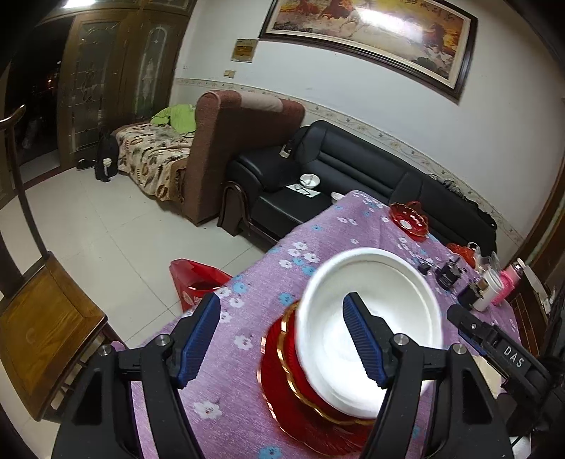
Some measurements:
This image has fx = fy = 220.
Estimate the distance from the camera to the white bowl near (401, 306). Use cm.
19 cm or so.
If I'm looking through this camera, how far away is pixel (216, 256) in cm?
It's about 134 cm away.
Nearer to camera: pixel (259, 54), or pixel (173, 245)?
Pixel (173, 245) is closer to the camera.
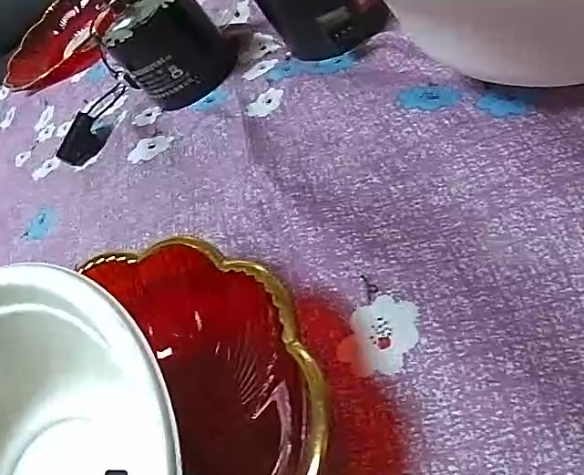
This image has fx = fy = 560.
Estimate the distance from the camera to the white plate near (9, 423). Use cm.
16 cm or so.
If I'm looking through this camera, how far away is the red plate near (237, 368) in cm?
It's about 15 cm away.
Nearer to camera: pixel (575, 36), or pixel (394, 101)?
Pixel (575, 36) is closer to the camera.
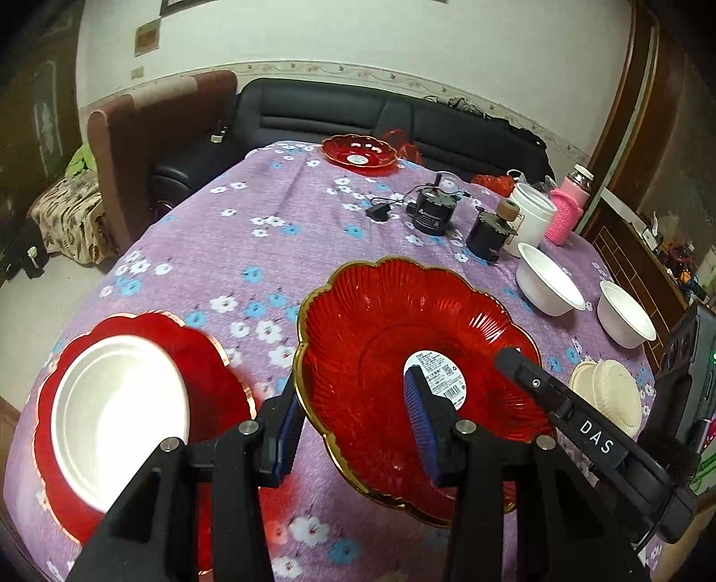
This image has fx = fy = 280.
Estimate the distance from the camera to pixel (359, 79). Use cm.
119 cm or so.
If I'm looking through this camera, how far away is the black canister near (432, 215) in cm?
It's about 37 cm away.
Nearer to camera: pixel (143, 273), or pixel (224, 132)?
Pixel (143, 273) is closer to the camera.
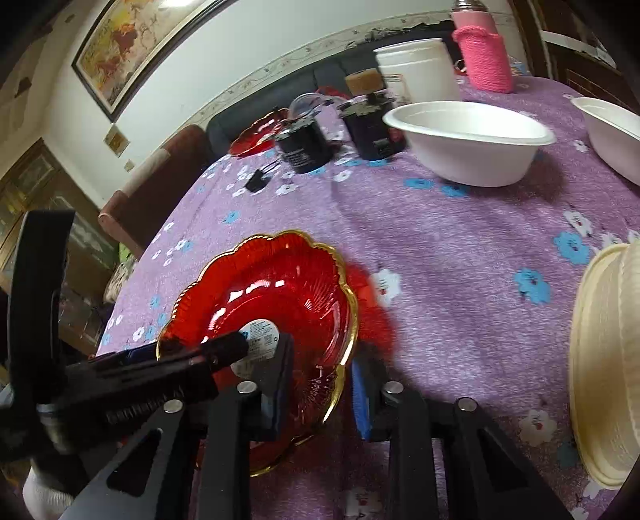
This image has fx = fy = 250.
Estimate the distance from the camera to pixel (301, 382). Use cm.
12 cm or so.
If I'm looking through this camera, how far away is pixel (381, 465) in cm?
It's about 8 cm away.
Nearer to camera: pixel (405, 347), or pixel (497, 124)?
Pixel (405, 347) is closer to the camera.
